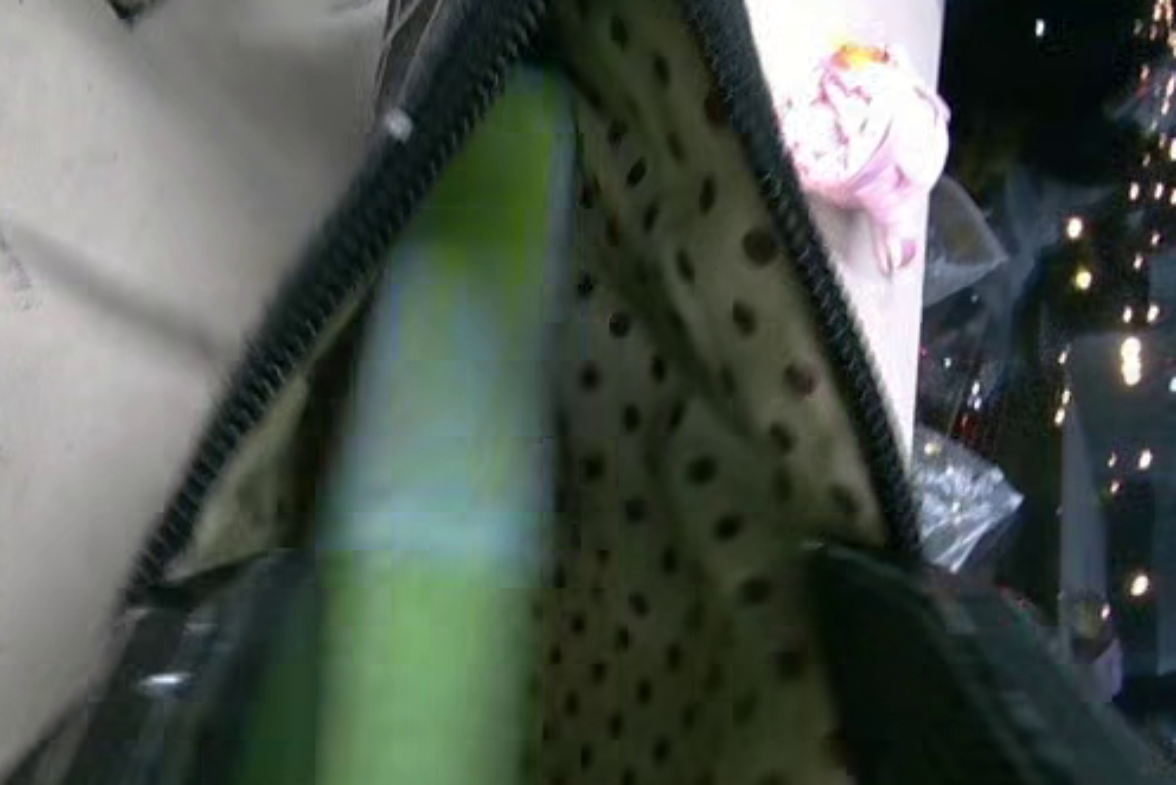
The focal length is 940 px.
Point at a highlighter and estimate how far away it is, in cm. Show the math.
Position in the image: (437, 499)
Opposite edges: (336, 460), (551, 478)
Apparent size = √((551 − 336)² + (478 − 460)²) = 216 px
True size ≈ 2.6 cm
Distance from the camera = focal length × true size ÷ apparent size = 940 × 2.6 ÷ 216 = 11.3 cm
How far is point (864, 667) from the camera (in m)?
0.088
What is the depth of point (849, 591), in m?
0.091
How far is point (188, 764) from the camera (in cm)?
6.2
